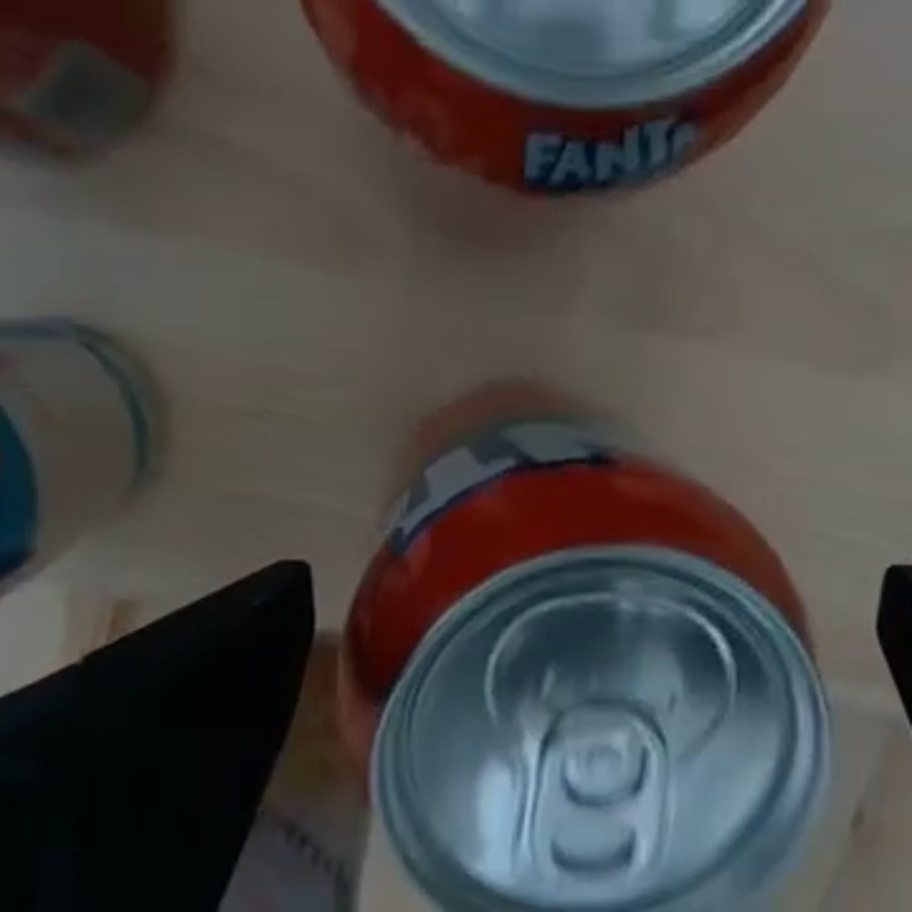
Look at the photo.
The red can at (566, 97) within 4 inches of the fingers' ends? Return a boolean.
true

